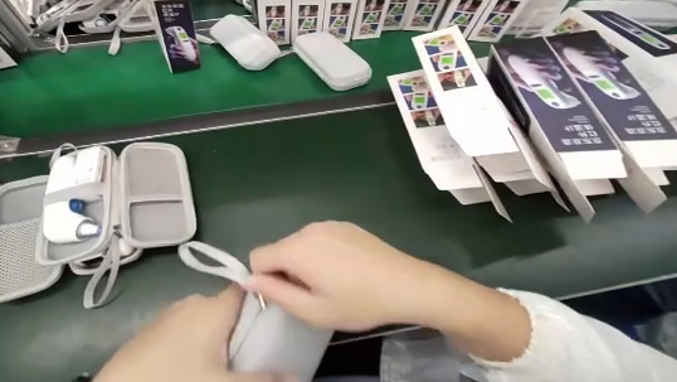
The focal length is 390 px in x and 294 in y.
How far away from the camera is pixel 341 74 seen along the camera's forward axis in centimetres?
61.0

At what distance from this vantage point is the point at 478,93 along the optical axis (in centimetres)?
42.9

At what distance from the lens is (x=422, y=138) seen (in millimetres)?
500

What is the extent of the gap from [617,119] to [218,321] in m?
0.446

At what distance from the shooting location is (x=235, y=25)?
24.31 inches

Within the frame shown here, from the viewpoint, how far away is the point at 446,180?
478mm

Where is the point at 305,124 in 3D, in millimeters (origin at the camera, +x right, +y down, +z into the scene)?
(-46, -127, 578)

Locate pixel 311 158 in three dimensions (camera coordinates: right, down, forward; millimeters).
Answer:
(-38, -62, 581)

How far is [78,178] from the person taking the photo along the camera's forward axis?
17.33 inches

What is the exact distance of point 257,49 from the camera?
598 millimetres

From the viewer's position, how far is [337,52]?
24.72 inches

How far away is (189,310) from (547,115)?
0.407 m

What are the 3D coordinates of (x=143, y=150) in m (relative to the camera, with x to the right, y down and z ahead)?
(-0.257, -0.065, 0.497)

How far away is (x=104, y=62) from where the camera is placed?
66.5 cm
